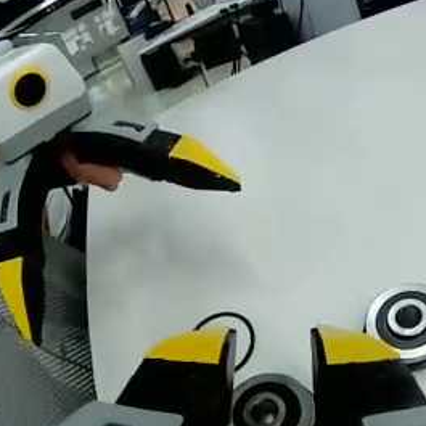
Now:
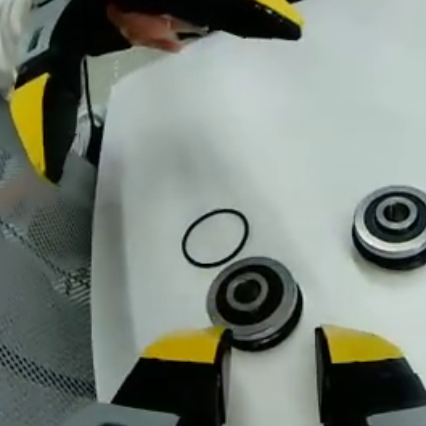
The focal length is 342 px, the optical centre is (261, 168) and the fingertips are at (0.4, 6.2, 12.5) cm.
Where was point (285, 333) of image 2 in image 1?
out of view
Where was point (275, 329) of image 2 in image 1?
out of view
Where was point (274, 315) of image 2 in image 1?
out of view
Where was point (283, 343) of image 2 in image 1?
out of view
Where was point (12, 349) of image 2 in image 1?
out of view
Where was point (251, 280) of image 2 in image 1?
[267, 400]
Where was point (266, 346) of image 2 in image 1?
out of view
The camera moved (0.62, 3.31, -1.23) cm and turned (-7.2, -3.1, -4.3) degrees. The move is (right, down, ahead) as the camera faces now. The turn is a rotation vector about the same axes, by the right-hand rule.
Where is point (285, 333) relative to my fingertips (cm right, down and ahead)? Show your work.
Match in image 1: out of view, so can't triangulate
Estimated depth ≈ 13.2 cm
Right of the camera ≈ 1.0 cm
Down from the camera ≈ 7.0 cm
From the fingertips = (right, down, depth) − fingertips = (1.0, 7.0, 13.2) − (0.4, 6.2, 12.5) = (0.6, 0.8, 0.7) cm
If I closed now, would that point be between the fingertips? maybe
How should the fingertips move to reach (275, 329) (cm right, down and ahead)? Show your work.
Match in image 1: out of view, so can't triangulate
Estimated depth ≈ 12.8 cm
Right of the camera ≈ 0.6 cm
Down from the camera ≈ 6.6 cm
From the fingertips = (right, down, depth) − fingertips = (0.6, 6.6, 12.8) − (0.4, 6.2, 12.5) = (0.2, 0.4, 0.3) cm
If I closed now, would that point be between the fingertips? yes
